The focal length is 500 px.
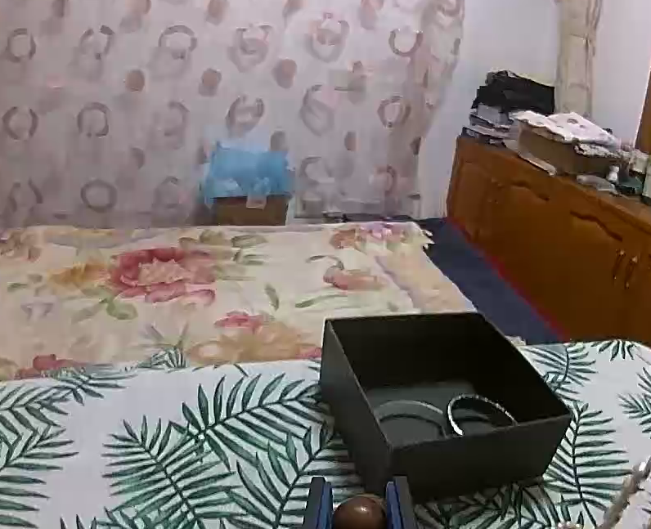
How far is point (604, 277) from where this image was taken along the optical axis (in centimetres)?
148.1

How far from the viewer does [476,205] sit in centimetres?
220.1

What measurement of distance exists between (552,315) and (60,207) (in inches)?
78.62

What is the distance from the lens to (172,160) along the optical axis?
2.006 m

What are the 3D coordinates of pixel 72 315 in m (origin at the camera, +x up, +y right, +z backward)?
(-0.083, -0.524, -0.947)

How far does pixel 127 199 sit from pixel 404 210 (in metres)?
1.222

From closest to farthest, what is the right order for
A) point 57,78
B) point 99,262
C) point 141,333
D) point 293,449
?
point 293,449, point 141,333, point 99,262, point 57,78

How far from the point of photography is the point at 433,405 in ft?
1.166

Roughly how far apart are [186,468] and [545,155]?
1.849 metres

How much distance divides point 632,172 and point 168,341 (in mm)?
1747

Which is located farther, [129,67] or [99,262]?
[129,67]

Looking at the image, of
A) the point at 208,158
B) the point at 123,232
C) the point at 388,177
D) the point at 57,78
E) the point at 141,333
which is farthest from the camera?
the point at 388,177

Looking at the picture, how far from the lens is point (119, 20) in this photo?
170.9 centimetres

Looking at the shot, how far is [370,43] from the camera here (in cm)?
202.4

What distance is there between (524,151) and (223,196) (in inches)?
47.55

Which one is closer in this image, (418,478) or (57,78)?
(418,478)

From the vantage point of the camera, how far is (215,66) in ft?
6.305

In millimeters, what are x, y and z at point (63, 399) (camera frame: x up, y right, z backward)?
(-89, -193, -322)

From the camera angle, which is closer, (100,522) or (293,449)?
(100,522)

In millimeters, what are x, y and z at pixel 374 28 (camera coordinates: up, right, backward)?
(1030, 188, -1998)

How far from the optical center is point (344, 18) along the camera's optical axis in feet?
6.436

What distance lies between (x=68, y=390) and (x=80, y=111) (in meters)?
1.819

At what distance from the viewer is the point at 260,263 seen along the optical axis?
125.4 cm
